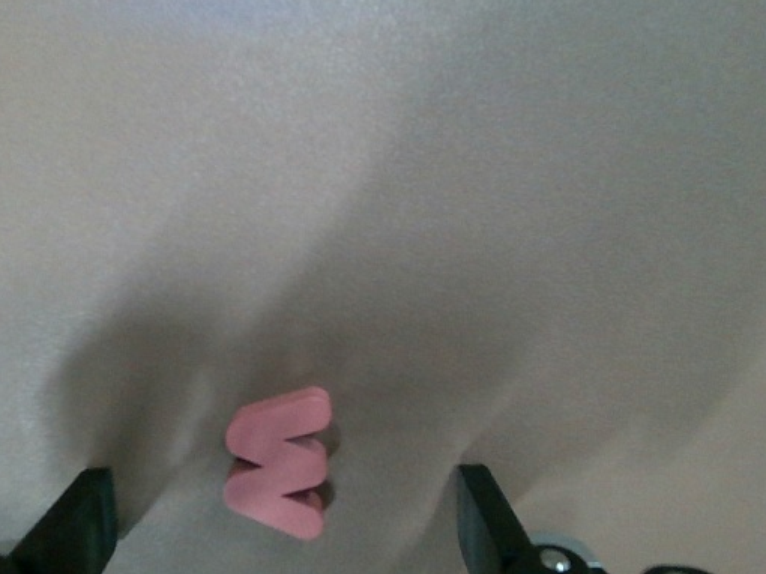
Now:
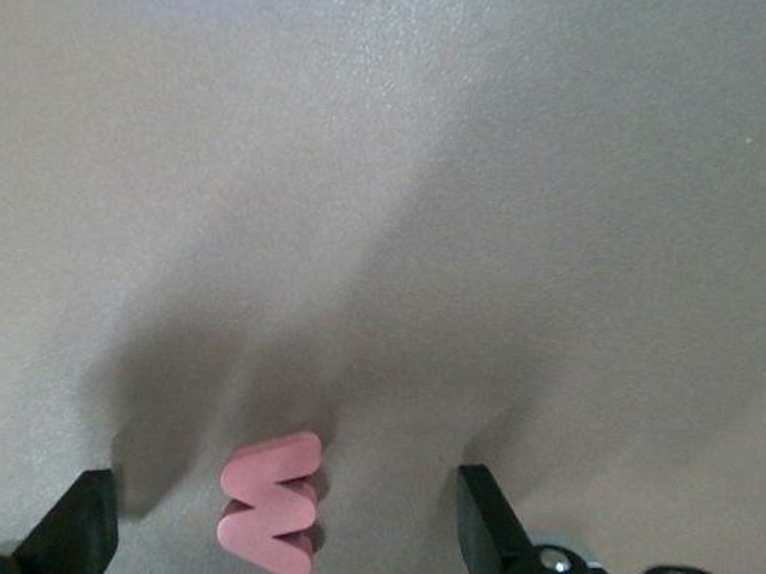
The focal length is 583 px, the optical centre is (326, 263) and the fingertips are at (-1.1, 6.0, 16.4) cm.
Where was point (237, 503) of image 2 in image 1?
[243, 463]
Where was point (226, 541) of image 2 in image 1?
[231, 502]
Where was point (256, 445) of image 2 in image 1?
[260, 402]
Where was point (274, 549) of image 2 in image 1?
[282, 507]
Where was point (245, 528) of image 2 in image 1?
[252, 487]
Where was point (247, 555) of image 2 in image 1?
[254, 514]
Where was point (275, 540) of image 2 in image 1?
[284, 498]
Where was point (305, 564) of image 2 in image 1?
[315, 521]
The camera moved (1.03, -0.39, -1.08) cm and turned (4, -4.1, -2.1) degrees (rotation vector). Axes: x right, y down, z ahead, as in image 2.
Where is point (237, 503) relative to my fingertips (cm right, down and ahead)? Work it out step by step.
Same point in image 1: (243, 463)
Lens distortion: small
Without the rotation = (243, 463) rotated by (-4, 4.1, 2.1) degrees = (275, 505)
Shift in x = 275 - 237 = 38 px
Pixels from centre = 275 - 326 = -51 px
Depth = (focal length * move right - pixels from centre * move ahead) / shift = (583 * 1.03 - (-51) * (-1.08)) / 38 = (600.49 - 55.08) / 38 = 545.41 / 38 = 14.4 cm
Right of the camera = (x - centre x) * depth / focal length = (237 - 326) * 14.4 / 583 = -2.2 cm
Down from the camera = (y - centre y) * depth / focal length = (503 - 263) * 14.4 / 583 = 5.9 cm
From the fingertips = (right, down, depth) - fingertips = (-2.2, 5.9, 14.4) - (-1.1, 6.0, 16.4) = (-1.1, -0.1, -2.0) cm
Would closing now pinch that exact spot? yes
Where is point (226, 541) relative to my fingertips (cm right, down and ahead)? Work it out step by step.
Same point in image 1: (231, 502)
Lens distortion: small
Without the rotation = (231, 502) rotated by (-4, 4.1, 2.1) degrees = (261, 545)
Shift in x = 261 - 226 = 35 px
Pixels from centre = 261 - 326 = -65 px
Depth = (focal length * move right - pixels from centre * move ahead) / shift = (583 * 1.03 - (-65) * (-1.08)) / 35 = (600.49 - 70.2) / 35 = 530.29 / 35 = 15.2 cm
Right of the camera = (x - centre x) * depth / focal length = (226 - 326) * 15.2 / 583 = -2.6 cm
Down from the camera = (y - centre y) * depth / focal length = (541 - 263) * 15.2 / 583 = 7.2 cm
From the fingertips = (right, down, depth) - fingertips = (-2.6, 7.2, 15.2) - (-1.1, 6.0, 16.4) = (-1.5, 1.2, -1.2) cm
Would closing now pinch that exact spot? maybe
